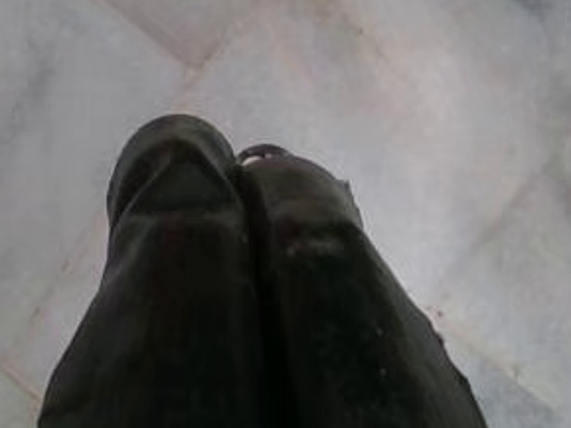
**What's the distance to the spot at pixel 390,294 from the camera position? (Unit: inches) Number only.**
2.7

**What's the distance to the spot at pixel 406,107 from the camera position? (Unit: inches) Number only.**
27.4

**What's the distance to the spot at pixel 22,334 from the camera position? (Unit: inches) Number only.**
24.8

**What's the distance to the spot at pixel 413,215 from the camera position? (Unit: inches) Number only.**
27.3

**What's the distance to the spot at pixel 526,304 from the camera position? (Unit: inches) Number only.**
27.9

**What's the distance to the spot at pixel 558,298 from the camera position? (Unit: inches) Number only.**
28.1

